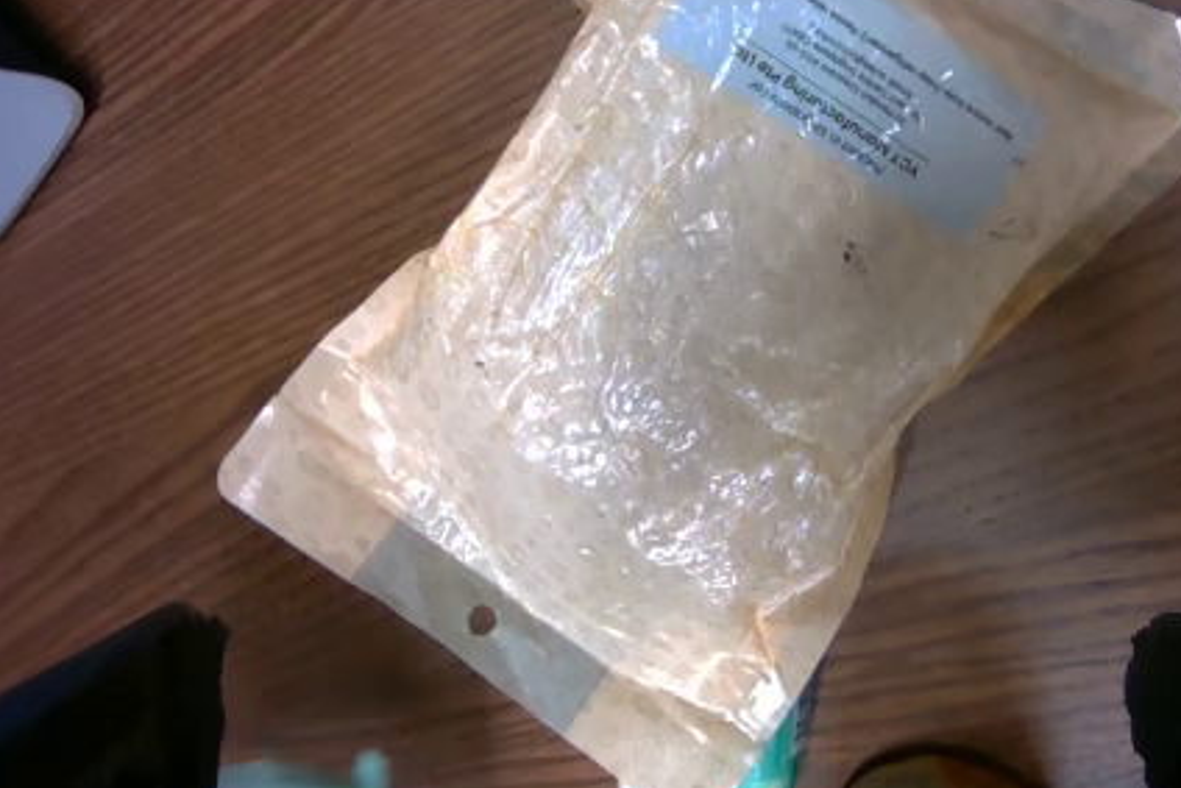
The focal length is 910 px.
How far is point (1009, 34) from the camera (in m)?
0.19
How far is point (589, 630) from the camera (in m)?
0.23
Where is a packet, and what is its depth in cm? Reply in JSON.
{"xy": [859, 121], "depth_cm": 18.7}
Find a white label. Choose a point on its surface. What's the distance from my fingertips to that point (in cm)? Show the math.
Where the fingertips would meet: pixel (697, 656), depth ≈ 9.5 cm
White label: pixel (803, 40), depth ≈ 18.3 cm
Ahead = object depth − fingertip depth = 18.3 − 9.5 = 8.8 cm
Right of the fingertips ≈ 2.1 cm
Down from the fingertips ≈ -9.3 cm
Distance = √(ahead² + right² + down²) = √(8.8² + 2.1² + (-9.3)²) = 13.0 cm
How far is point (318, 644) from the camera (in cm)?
31.3
